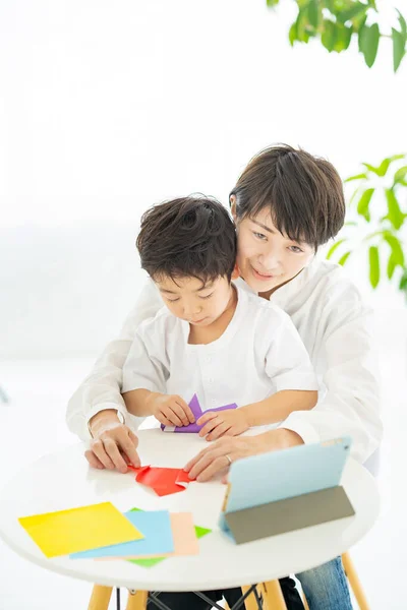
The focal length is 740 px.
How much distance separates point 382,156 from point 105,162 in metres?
1.69

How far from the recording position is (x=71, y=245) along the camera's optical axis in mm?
4645

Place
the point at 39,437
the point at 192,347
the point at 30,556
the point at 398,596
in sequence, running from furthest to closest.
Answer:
the point at 39,437 → the point at 398,596 → the point at 192,347 → the point at 30,556

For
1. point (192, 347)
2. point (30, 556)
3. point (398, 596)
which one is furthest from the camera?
point (398, 596)

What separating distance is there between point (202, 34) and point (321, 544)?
3.76 m

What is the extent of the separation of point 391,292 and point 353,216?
28.6 inches

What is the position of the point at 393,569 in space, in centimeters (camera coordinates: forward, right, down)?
(226, 58, 81)

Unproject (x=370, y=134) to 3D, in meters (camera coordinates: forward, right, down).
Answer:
(4.46, 1.01, -1.03)

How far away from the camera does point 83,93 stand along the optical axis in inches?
172

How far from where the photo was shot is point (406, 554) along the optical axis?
2.35 meters

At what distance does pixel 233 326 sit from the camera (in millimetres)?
1547

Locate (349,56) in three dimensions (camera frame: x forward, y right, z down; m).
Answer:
(4.22, 0.84, -1.42)

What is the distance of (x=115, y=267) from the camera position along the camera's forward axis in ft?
15.4

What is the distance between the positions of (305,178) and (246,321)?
1.10ft

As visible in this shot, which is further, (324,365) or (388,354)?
(388,354)

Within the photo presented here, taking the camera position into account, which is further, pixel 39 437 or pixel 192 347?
pixel 39 437

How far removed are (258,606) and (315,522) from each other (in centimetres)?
25

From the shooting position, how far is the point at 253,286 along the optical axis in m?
1.64

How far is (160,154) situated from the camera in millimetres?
4438

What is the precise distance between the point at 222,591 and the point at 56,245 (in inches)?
133

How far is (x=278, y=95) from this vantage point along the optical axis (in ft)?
14.1

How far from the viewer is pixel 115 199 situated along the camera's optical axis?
4484mm

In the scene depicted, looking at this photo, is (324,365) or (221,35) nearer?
(324,365)
